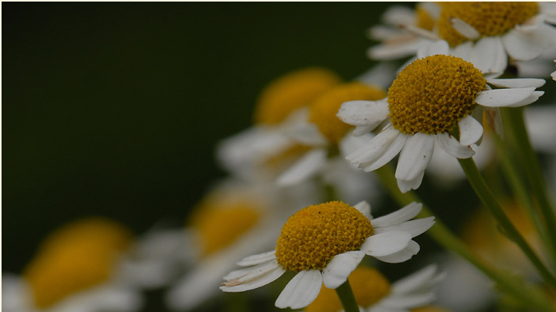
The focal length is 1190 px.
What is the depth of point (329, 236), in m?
0.105
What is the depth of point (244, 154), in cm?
16.7
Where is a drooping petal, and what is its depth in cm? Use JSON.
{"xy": [301, 290], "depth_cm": 10.2}
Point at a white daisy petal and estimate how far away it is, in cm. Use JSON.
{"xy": [363, 111], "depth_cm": 11.0}
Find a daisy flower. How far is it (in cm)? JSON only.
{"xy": [328, 248], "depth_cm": 10.5}
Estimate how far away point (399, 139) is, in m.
0.106
